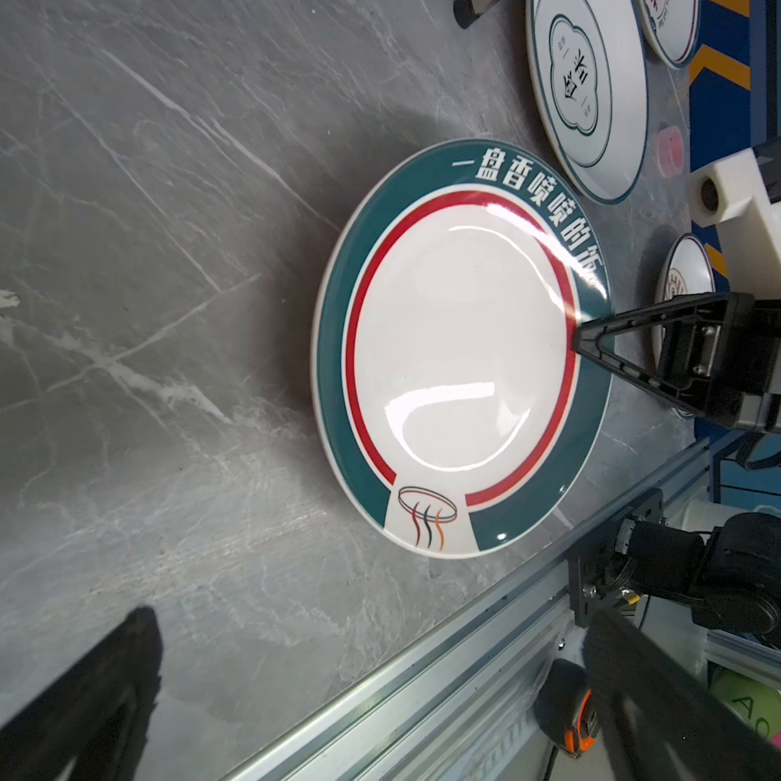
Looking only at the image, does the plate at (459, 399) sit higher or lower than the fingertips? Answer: In the image, the plate at (459, 399) appears higher than the fingertips.
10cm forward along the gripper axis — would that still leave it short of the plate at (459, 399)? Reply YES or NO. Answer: YES
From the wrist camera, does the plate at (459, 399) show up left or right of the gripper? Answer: Right for the plate at (459, 399).
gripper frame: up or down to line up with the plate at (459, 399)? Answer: Shift down.
